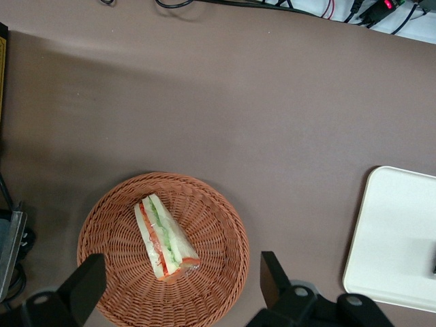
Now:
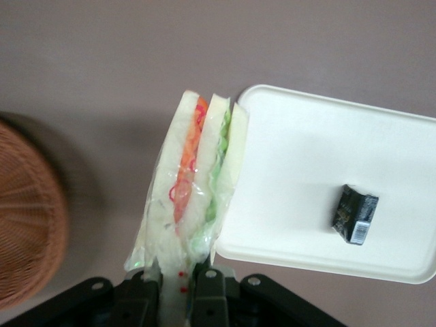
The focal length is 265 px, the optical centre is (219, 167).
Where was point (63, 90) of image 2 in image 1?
[244, 163]
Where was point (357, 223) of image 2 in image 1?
out of view
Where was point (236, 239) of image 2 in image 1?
[358, 280]
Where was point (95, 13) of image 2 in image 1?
[274, 113]
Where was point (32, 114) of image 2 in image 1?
[219, 179]
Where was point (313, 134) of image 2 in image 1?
[419, 201]
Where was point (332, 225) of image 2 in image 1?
[433, 272]
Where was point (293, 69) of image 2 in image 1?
[406, 155]
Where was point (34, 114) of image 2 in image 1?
[220, 179]
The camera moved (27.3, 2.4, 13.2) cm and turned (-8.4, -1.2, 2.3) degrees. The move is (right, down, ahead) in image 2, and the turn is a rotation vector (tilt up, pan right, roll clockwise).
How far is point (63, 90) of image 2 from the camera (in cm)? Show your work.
Same point in image 1: (244, 163)
Lens distortion: small
With the camera's turn undone = (244, 163) rotated by (8.4, 1.2, -2.3) degrees = (249, 123)
Disparity in x = 249 − 63 = 186 px
Pixels from centre = 249 − 219 = 30 px
Depth = (focal length × move right − pixels from centre × move ahead) ÷ disparity = (265 × 27.3 − 30 × 13.2) ÷ 186 = (7234.5 − 396) ÷ 186 = 6838.5 ÷ 186 = 36.8 cm
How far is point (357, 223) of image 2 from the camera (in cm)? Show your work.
Same point in image 1: out of view, so can't triangulate
Depth by eye ≈ 35.6 cm
